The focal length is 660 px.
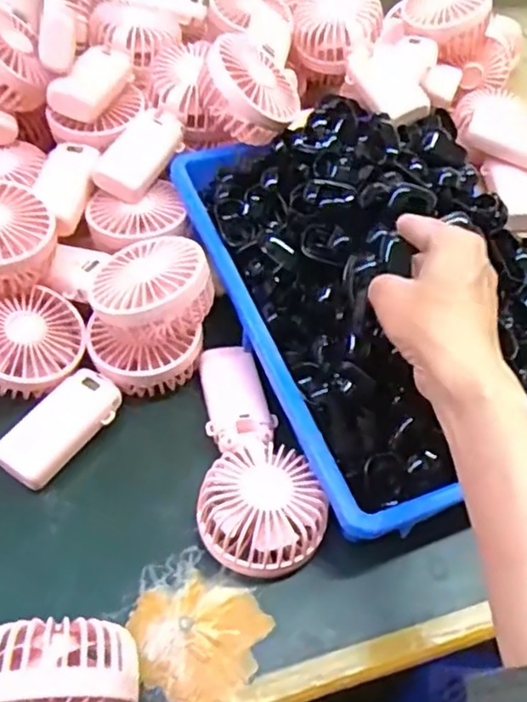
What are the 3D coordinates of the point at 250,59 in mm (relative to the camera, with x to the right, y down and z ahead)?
(-11, -240, 559)

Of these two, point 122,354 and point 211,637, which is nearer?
point 211,637

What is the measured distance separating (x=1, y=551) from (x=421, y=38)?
600mm

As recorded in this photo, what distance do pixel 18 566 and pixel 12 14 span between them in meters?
0.478

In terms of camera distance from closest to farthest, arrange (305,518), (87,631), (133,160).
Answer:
(87,631) → (305,518) → (133,160)

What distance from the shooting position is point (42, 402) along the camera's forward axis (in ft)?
1.573

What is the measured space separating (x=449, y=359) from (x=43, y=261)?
12.58 inches

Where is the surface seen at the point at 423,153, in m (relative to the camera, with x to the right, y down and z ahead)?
(0.134, -0.163, 0.555)

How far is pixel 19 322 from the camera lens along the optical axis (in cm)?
49.2

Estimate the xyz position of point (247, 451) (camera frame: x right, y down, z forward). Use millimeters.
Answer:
(-11, 70, 452)

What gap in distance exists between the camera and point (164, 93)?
595 millimetres

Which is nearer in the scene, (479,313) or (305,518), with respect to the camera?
(479,313)

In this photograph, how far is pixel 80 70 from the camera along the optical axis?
1.936ft

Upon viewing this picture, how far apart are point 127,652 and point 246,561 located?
0.324 feet

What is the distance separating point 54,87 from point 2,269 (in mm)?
171

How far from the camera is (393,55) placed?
643 mm

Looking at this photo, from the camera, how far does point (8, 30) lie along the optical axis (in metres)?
0.586

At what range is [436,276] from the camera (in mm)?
369

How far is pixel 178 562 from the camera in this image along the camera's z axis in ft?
1.437

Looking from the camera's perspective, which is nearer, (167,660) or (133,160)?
(167,660)

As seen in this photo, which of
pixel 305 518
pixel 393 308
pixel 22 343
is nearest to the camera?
pixel 393 308

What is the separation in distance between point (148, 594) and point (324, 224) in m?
0.296

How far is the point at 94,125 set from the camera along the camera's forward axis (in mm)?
595
